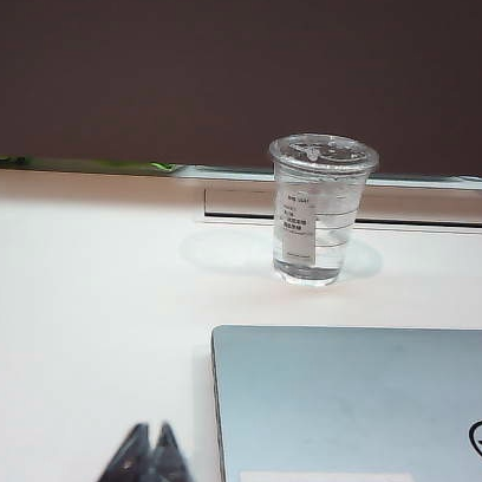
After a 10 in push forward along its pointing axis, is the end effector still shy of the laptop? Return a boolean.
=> false
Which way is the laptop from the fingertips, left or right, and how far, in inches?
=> right 4.8 in
